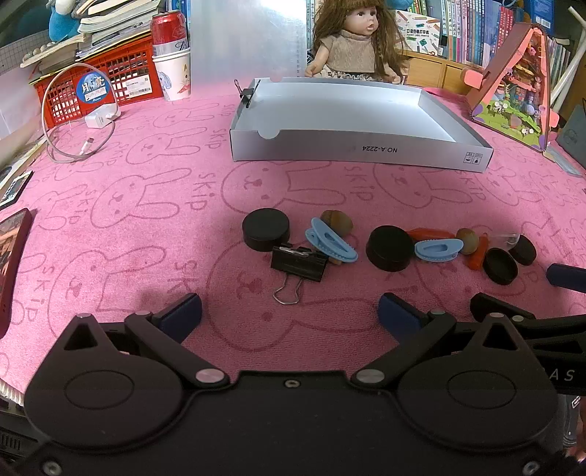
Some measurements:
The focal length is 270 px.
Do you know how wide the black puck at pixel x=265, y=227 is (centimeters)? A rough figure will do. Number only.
3

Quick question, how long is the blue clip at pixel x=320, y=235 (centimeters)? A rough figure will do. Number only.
3

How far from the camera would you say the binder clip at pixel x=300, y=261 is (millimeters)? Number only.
168

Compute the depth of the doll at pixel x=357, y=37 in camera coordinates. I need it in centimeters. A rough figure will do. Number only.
40

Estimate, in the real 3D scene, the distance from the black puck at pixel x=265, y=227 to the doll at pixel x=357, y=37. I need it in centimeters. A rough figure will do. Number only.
43

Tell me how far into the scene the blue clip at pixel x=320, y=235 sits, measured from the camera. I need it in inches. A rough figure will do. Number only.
7

